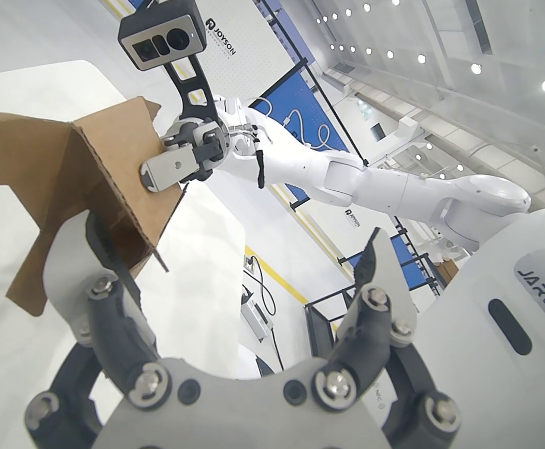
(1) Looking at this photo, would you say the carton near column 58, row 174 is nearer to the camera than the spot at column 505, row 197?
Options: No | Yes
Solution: Yes
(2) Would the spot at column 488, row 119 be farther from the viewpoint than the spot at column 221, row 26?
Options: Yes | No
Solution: Yes
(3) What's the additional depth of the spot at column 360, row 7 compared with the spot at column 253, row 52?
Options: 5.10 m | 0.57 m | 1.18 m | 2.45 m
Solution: 2.45 m
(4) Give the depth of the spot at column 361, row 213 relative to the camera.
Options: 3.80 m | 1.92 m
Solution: 3.80 m
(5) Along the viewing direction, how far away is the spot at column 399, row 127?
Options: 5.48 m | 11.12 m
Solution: 5.48 m
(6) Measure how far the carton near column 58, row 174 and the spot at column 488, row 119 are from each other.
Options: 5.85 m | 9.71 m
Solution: 5.85 m
